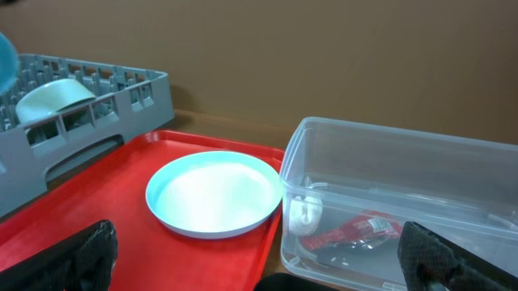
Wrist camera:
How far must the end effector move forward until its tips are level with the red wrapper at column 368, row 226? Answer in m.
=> 0.148
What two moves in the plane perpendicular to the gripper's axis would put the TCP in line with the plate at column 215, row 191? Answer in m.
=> left: 0.062 / down: 0.185
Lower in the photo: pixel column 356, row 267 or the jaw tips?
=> pixel column 356, row 267
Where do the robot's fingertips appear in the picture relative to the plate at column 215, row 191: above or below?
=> below
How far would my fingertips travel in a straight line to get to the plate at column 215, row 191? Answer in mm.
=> 334
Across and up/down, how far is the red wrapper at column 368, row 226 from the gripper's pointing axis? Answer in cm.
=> right: 10.6 / down: 13.5
